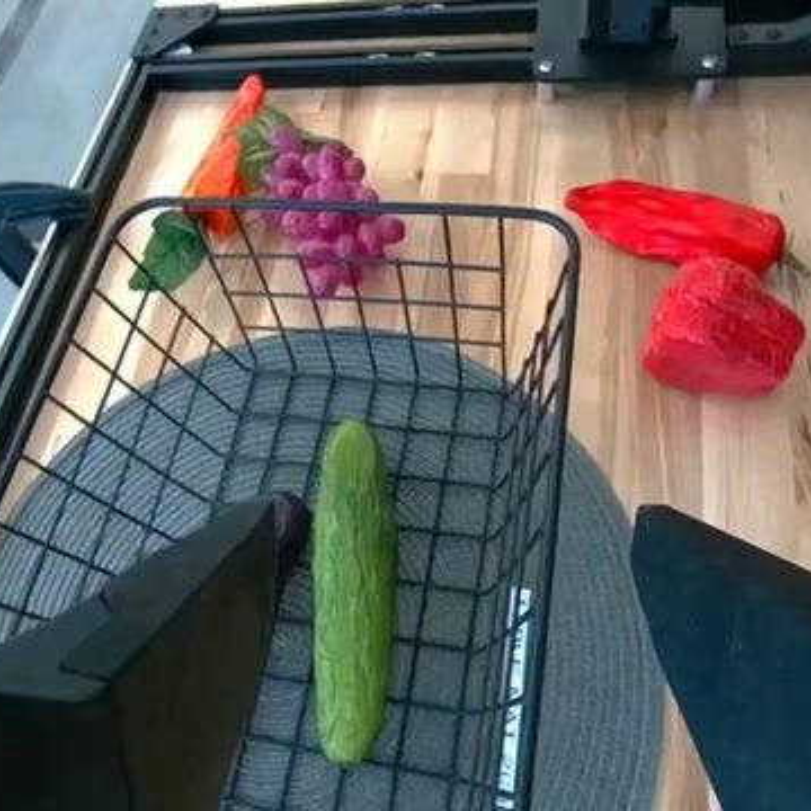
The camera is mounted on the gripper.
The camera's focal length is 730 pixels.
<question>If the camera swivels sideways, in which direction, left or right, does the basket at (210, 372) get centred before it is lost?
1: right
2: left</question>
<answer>2</answer>
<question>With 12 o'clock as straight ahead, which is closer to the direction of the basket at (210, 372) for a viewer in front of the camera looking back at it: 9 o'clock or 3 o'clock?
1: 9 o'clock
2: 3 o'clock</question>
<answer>2</answer>
